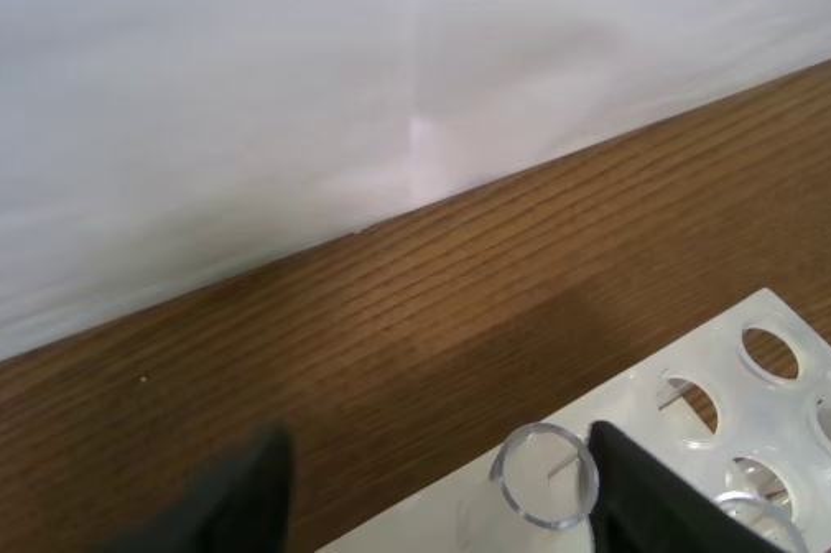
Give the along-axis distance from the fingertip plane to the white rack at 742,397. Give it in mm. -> 35 mm
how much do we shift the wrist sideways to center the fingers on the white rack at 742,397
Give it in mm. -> right: 73 mm
